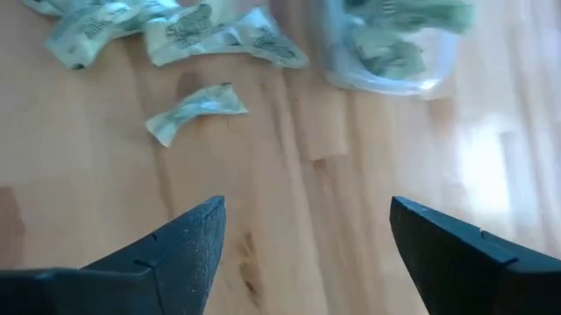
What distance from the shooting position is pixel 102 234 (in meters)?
0.159

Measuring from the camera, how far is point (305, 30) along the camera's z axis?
20.9cm

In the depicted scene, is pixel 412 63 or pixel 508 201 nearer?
pixel 412 63

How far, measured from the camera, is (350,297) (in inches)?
8.48

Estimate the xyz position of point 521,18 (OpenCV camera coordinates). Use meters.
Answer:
(0.255, -0.151, 0.303)

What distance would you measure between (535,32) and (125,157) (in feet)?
1.382

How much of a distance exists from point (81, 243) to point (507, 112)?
381 millimetres

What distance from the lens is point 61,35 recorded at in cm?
14.1

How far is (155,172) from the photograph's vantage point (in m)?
0.170

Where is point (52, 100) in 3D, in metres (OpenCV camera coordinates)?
(-0.126, -0.032, 0.152)

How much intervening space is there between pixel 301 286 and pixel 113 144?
154 mm

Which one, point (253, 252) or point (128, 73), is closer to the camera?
point (128, 73)

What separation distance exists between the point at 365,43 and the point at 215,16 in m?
0.102

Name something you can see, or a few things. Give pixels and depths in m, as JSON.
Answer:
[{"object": "bin", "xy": [390, 47], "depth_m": 0.198}]

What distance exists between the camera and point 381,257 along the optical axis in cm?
22.7

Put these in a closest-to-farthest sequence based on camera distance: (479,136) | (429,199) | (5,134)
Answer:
(5,134)
(429,199)
(479,136)

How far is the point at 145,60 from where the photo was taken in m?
0.170

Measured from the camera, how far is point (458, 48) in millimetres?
267
